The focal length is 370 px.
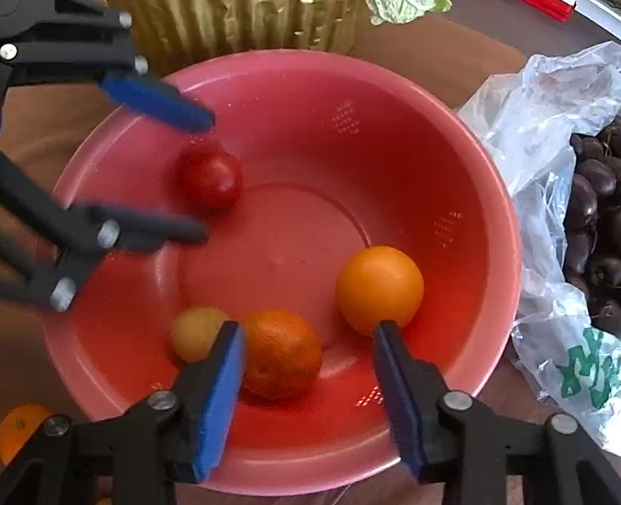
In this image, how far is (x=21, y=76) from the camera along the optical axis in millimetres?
97

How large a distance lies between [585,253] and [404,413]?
0.156 metres

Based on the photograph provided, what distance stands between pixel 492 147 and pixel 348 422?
131 millimetres

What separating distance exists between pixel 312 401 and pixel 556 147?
6.36 inches

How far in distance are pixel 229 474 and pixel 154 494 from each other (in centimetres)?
4.6

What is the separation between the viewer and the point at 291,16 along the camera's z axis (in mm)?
190

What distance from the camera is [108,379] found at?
108 mm

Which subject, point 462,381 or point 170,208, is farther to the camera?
point 170,208

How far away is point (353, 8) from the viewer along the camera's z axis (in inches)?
8.32

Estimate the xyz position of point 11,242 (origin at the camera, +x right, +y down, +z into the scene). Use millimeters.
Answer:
(-92, -2, 87)

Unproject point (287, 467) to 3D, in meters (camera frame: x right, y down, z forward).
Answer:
(-0.006, 0.062, 0.095)

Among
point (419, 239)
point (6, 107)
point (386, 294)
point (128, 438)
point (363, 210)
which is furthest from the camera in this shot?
point (6, 107)

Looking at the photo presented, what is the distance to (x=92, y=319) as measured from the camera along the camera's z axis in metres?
0.126

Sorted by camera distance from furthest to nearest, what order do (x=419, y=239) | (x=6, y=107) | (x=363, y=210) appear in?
(x=6, y=107), (x=363, y=210), (x=419, y=239)

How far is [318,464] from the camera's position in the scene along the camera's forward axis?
0.095m

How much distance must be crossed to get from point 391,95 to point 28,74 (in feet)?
0.531

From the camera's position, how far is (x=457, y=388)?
0.104 metres

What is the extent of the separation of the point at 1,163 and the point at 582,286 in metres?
0.261

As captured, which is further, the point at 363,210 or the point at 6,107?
the point at 6,107

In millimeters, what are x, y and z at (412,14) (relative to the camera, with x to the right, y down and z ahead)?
(58, -134, 174)

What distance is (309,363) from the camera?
13.9cm

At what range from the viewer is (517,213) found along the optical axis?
13.6 cm

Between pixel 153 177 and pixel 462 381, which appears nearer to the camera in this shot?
pixel 462 381
